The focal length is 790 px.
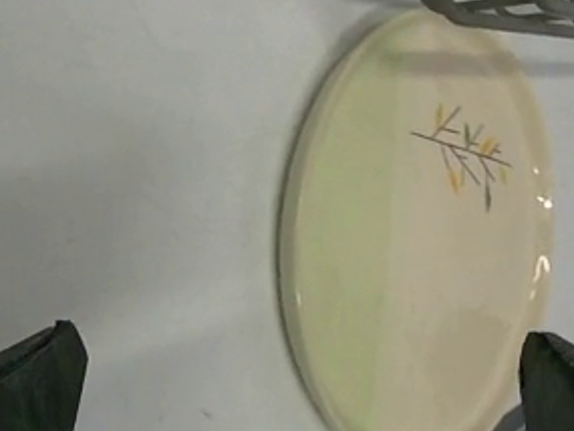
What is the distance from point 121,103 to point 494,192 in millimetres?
231

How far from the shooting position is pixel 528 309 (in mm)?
442

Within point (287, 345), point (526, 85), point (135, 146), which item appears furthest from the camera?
point (526, 85)

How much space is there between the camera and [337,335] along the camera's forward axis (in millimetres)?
318

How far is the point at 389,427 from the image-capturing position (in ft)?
1.143

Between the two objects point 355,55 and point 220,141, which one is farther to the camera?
point 355,55

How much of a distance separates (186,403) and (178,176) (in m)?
0.077

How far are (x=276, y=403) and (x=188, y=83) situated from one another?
0.409 feet

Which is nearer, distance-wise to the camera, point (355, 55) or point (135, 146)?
point (135, 146)

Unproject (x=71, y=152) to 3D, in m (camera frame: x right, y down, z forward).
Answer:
(-0.062, -0.018, 0.234)

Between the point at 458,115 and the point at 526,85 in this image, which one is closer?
the point at 458,115

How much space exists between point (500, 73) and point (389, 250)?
0.416 feet

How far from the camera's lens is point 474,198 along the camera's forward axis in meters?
0.396

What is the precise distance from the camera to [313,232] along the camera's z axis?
305 millimetres

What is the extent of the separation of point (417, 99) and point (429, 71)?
0.017 meters

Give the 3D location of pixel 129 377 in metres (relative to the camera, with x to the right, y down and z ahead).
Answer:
(-0.050, 0.052, 0.251)

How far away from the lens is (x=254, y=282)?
0.290m

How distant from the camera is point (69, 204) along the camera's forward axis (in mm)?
234

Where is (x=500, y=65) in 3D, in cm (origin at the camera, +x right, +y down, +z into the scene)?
(11.0, -7.7, 40.5)

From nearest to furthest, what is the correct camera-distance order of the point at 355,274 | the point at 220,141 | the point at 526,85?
1. the point at 220,141
2. the point at 355,274
3. the point at 526,85

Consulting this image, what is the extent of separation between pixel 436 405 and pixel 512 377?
7.3 centimetres

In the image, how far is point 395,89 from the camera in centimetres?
34.3

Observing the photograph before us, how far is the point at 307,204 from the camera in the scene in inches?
11.81
